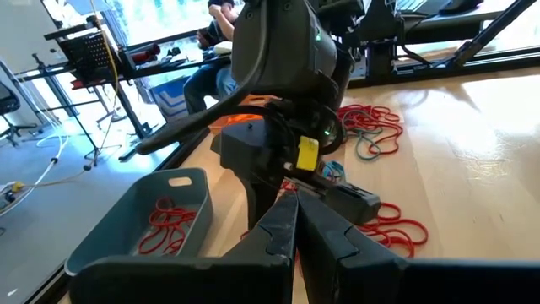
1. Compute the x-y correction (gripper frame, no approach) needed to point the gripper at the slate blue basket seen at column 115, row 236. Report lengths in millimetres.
left: 193 millimetres / down: 141 millimetres
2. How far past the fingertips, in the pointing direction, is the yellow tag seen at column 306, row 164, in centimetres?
10.7 centimetres
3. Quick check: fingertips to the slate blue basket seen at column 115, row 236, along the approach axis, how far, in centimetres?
16.5 centimetres
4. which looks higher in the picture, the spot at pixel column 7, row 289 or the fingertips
the fingertips
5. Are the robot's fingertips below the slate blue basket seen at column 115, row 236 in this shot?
no
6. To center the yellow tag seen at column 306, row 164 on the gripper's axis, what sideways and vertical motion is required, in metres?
right: 0.017 metres / down: 0.027 metres
